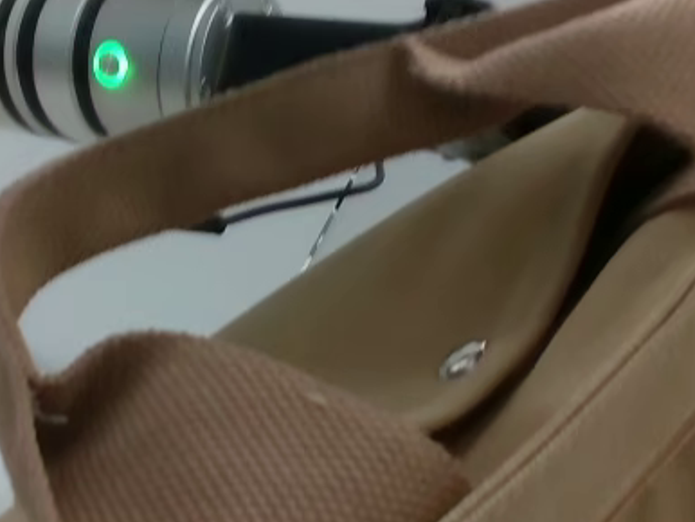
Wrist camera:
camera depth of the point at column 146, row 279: 922 mm
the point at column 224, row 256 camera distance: 954 mm
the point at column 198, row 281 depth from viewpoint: 949 mm
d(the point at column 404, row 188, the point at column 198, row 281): 202 mm
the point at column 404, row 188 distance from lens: 980 mm
